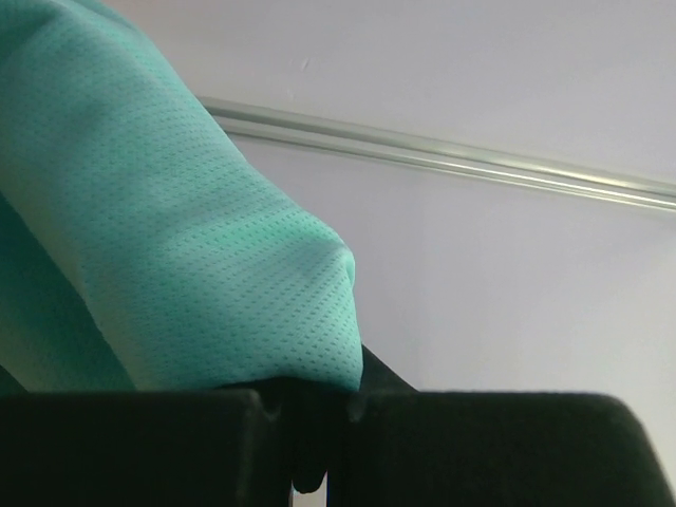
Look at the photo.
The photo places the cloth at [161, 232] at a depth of 92 millimeters.
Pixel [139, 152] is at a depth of 101 millimeters.
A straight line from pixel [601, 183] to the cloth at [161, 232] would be 675 millimeters long.
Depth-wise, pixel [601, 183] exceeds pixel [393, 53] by 223 millimeters.
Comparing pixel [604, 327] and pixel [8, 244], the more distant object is pixel [604, 327].
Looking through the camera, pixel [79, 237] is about 95 millimeters away.
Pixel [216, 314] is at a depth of 82 millimeters.
